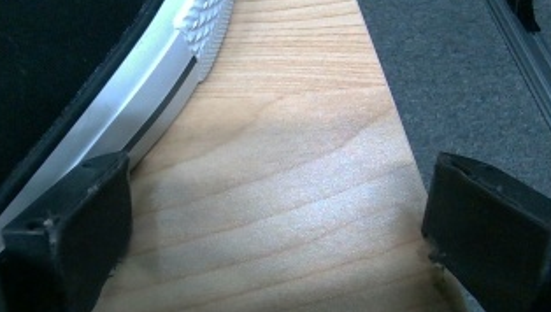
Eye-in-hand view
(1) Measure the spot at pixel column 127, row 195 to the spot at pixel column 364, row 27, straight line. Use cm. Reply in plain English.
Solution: Close to 10.2 cm.
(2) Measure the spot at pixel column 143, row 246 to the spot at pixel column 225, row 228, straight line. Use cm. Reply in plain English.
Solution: Close to 2.2 cm.
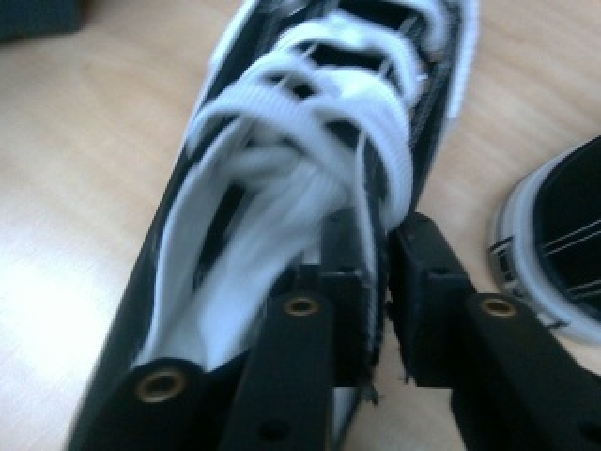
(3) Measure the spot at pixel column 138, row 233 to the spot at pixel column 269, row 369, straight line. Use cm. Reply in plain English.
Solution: Close to 11.3 cm.
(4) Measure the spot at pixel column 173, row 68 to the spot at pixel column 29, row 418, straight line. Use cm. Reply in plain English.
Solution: Close to 13.8 cm.
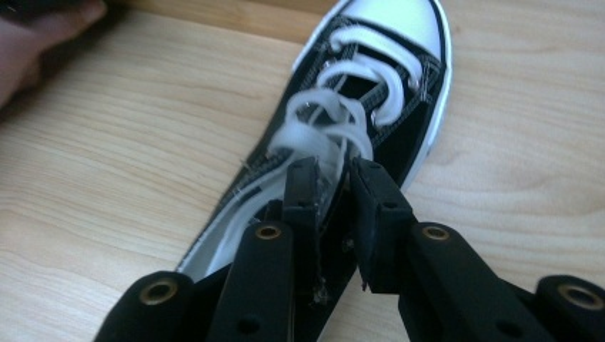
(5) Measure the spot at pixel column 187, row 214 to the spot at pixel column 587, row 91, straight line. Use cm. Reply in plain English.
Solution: Close to 26.9 cm.
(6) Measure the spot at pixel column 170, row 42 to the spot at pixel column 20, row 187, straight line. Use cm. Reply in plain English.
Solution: Close to 13.9 cm.
